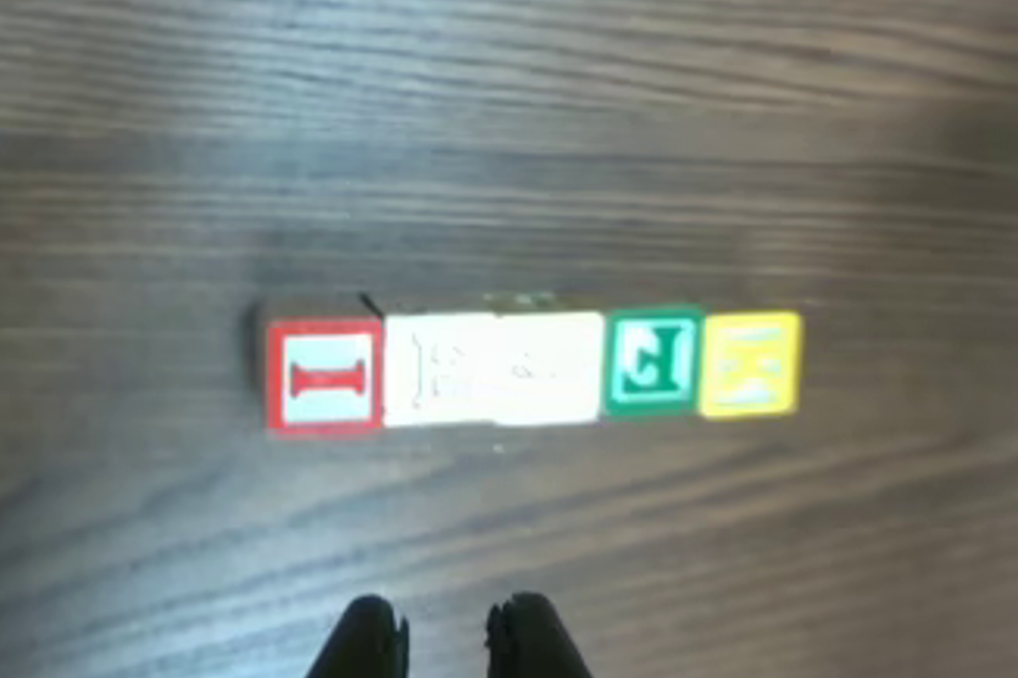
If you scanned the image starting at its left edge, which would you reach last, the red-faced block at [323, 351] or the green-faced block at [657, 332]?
The green-faced block.
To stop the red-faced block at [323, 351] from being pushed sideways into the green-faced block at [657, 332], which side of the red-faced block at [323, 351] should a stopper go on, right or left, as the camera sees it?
Right.
